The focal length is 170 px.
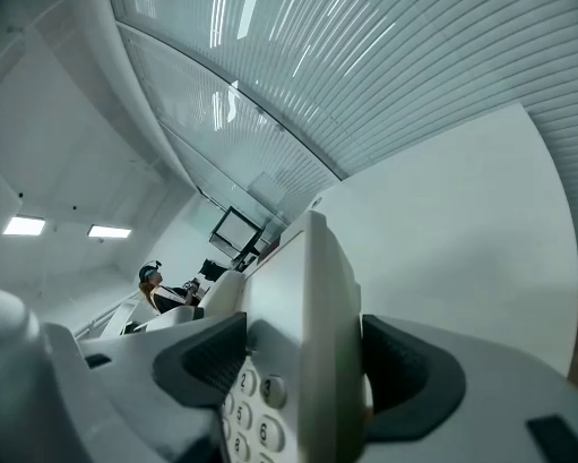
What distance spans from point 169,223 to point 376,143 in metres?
4.747

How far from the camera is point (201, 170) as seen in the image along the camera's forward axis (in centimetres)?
201.2

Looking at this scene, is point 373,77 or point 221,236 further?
point 221,236

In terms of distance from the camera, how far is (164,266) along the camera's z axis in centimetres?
375.9

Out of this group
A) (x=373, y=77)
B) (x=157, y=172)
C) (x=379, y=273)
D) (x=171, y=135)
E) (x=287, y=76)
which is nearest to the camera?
(x=379, y=273)

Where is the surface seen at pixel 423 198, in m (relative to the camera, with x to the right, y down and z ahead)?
(0.225, -0.055, 0.236)

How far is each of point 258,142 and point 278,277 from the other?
0.858 m

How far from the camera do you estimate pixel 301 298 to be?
71mm

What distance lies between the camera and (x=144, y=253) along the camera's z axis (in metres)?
3.663

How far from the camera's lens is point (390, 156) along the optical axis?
426mm

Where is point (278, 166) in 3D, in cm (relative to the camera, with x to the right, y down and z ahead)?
(-5.7, -34.9, 88.9)

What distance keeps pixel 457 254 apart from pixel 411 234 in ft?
0.267

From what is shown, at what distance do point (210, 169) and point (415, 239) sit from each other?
1952 millimetres

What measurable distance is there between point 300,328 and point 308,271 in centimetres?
2.5

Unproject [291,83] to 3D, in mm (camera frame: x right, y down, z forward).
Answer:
(1, -463, 432)

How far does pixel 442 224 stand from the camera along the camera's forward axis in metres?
0.178

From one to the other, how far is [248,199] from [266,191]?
59.3 centimetres

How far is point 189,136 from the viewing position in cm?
128.0

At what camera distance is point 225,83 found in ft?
1.757

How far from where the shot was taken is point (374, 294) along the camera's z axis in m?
0.209

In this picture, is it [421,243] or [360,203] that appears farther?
[360,203]

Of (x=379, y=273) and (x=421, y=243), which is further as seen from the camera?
(x=379, y=273)

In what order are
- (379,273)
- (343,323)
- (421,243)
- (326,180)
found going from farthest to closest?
(326,180) → (379,273) → (421,243) → (343,323)
